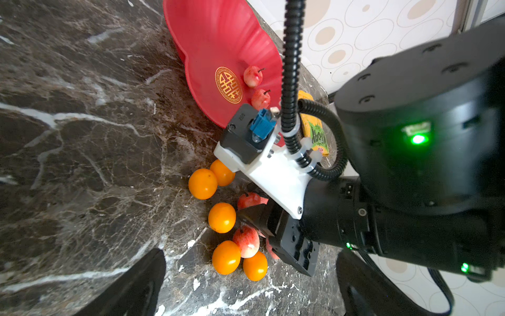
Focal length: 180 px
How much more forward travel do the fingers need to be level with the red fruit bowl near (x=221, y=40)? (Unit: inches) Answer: 11.6 in
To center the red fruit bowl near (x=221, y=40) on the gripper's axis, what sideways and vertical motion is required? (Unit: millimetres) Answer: 48 mm left; 120 mm up
